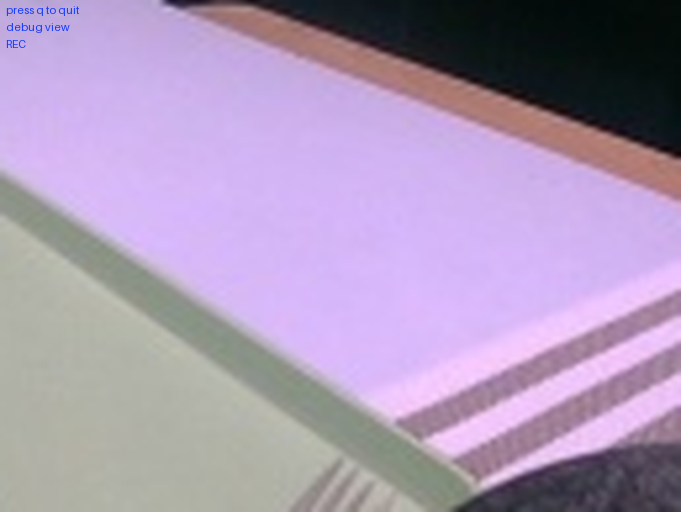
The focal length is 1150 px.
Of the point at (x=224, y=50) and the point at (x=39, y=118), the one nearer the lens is the point at (x=39, y=118).
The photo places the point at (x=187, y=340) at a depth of 13.9 inches.
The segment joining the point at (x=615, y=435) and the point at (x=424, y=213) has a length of 6.4 inches.
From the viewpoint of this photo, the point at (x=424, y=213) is 18.5 inches away.
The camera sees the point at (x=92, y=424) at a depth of 12.3 inches.
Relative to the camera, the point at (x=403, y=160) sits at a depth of 20.6 inches.
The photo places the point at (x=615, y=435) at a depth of 12.9 inches.
